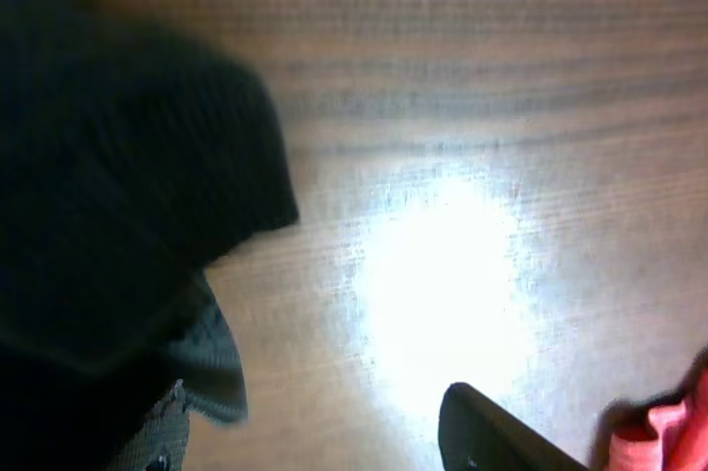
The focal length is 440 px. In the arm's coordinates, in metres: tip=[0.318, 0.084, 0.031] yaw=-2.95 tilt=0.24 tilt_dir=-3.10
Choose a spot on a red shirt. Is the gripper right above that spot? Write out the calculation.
Red shirt: pixel (695, 433)
Where the gripper would land: (280, 298)
Error right in the image ≈ 0.195 m
Error up in the image ≈ -0.099 m
Image right, in the arm's axes = (cos(yaw), sin(yaw)) = (cos(-2.95), sin(-2.95)) = (-0.982, -0.190)
Image up, in the arm's axes = (-sin(yaw), cos(yaw)) = (0.190, -0.982)
Move = error right × image right + error up × image up = 0.195 × (-0.982, -0.190) + (-0.099) × (0.190, -0.982) = (-0.210, 0.060) m
Goal = tip + move = (0.318, 0.084) + (-0.210, 0.060) = (0.108, 0.144) m
Distance to move = √((-0.210)² + 0.060²) = 0.218 m
Lined up (within 0.02 m)? 0.218 ≥ 0.02, so no
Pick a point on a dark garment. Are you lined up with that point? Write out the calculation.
Dark garment: pixel (46, 203)
Where the gripper would land: (280, 298)
Error right in the image ≈ -0.054 m
Error up in the image ≈ 0.036 m
Image right, in the arm's axes = (cos(yaw), sin(yaw)) = (cos(-2.95), sin(-2.95)) = (-0.982, -0.190)
Image up, in the arm's axes = (-sin(yaw), cos(yaw)) = (0.190, -0.982)
Move = error right × image right + error up × image up = -0.054 × (-0.982, -0.190) + 0.036 × (0.190, -0.982) = (0.060, -0.025) m
Goal = tip + move = (0.318, 0.084) + (0.060, -0.025) = (0.378, 0.059) m
Distance to move = √(0.060² + (-0.025)²) = 0.065 m
Lined up (within 0.02 m)? 0.065 ≥ 0.02, so no
